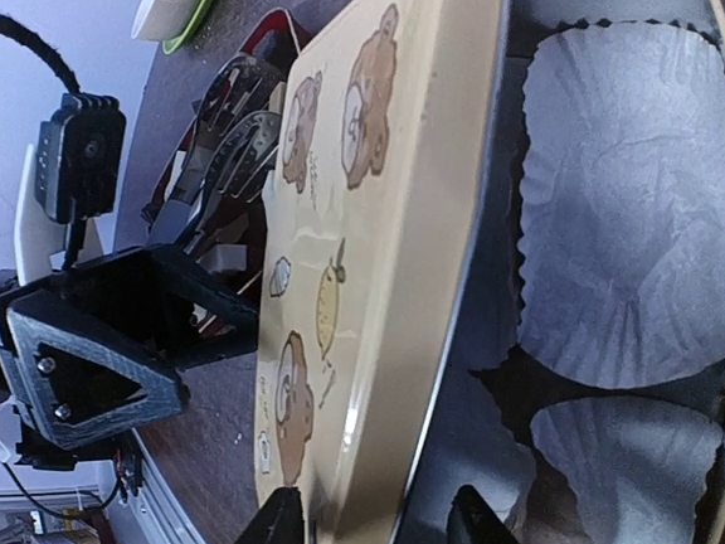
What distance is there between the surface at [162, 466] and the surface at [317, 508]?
around 36.1 centimeters
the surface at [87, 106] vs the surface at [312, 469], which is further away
the surface at [87, 106]
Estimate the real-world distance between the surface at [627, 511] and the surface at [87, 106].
around 23.2 centimeters
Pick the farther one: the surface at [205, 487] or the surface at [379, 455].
the surface at [205, 487]
